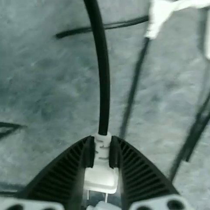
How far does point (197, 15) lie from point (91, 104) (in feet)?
0.474

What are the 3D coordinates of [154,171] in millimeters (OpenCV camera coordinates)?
(23, 31, 92)

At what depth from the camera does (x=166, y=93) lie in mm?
197

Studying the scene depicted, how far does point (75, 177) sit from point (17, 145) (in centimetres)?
14.3

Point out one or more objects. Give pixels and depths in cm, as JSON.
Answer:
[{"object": "two-prong plug", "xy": [100, 177], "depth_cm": 12.2}]

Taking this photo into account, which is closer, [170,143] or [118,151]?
[118,151]

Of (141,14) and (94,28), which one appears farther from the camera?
(141,14)

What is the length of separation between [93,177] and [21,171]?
0.119 meters

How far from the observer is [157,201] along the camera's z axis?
72mm

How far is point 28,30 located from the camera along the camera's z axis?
0.723 ft

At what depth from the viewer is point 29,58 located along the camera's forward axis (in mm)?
217

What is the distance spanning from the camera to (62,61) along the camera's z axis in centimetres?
21.2

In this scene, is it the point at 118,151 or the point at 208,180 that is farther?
the point at 208,180

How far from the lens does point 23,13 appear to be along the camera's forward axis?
0.733 ft

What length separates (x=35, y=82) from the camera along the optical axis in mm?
214

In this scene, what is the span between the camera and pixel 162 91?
19.7 cm

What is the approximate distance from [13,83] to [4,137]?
57 millimetres

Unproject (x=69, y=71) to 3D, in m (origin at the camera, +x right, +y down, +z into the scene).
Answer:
(-0.037, -0.036, 0.210)
